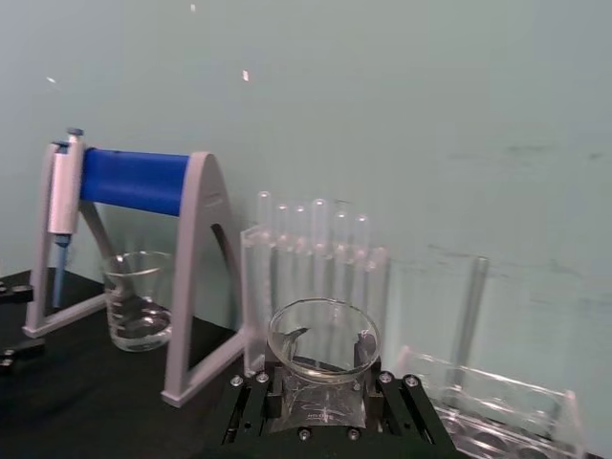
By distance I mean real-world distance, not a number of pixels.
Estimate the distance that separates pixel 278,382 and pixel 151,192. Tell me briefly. Around 351 millimetres.
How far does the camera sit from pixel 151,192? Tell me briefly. Looks like 433 millimetres.
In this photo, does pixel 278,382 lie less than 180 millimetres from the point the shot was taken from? Yes
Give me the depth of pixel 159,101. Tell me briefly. Its depth is about 532 millimetres.
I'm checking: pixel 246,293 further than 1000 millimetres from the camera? No
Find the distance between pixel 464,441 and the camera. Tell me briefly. Somewhere near 361 millimetres.
